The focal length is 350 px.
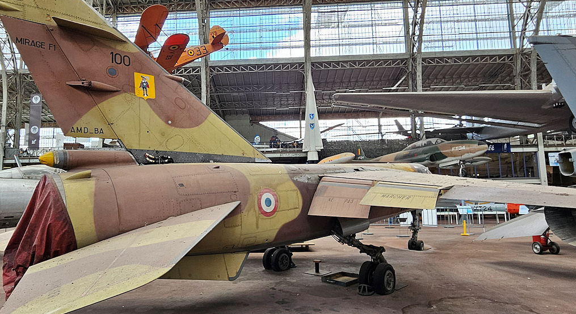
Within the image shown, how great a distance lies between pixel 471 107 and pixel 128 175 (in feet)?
27.7

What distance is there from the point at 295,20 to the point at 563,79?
2273 centimetres

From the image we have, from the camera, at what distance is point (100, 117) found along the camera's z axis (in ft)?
17.2

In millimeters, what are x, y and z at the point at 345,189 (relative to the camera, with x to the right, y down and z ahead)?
(992, 568, 5992)

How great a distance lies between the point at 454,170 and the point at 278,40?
19.5 meters

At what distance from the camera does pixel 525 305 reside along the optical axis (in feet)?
17.5

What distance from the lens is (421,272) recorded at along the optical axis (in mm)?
7765

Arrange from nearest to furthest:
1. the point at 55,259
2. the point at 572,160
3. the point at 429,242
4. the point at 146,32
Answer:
the point at 55,259 < the point at 572,160 < the point at 146,32 < the point at 429,242

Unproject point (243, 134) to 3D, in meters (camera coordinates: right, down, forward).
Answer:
(-4.70, -2.36, 36.81)

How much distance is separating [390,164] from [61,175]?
6742 mm

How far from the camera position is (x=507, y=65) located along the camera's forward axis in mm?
28442

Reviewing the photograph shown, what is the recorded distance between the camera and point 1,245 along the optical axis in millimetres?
5284

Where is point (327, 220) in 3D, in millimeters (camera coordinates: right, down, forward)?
(738, 1179, 6410)

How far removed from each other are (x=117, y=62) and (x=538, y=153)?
96.0 feet

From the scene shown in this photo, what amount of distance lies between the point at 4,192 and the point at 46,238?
7174 millimetres

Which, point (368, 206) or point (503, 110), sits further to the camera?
point (503, 110)

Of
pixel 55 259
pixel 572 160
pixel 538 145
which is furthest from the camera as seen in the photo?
pixel 538 145

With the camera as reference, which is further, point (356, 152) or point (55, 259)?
point (356, 152)

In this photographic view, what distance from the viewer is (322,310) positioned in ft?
17.0

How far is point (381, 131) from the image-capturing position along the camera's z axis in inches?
1474

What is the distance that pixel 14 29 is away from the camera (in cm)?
463

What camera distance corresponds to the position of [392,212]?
7.03 m

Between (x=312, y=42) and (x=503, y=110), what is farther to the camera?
(x=312, y=42)
